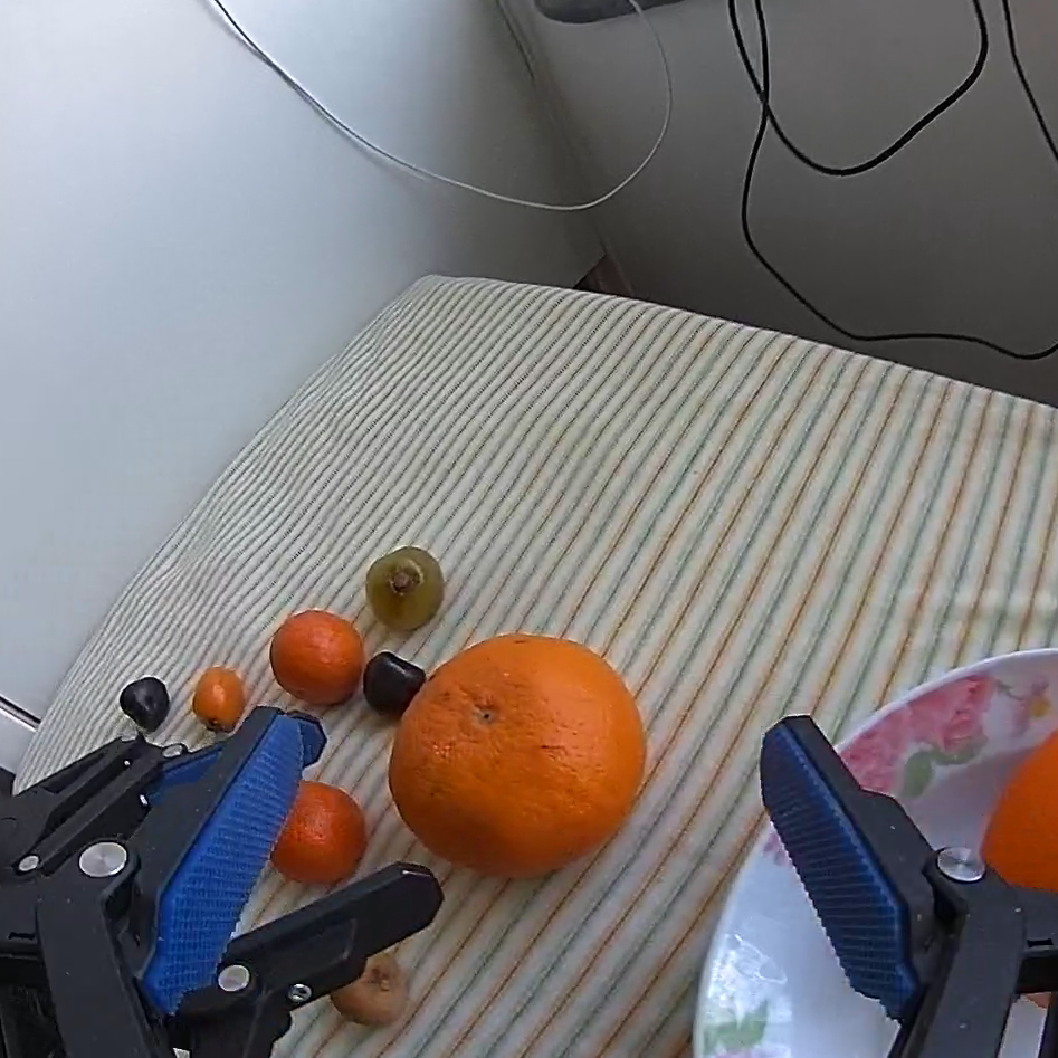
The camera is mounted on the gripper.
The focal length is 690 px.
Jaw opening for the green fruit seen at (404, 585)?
31 millimetres
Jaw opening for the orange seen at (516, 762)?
69 millimetres
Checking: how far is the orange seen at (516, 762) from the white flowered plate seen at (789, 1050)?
106 millimetres
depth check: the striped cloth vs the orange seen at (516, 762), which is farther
the striped cloth
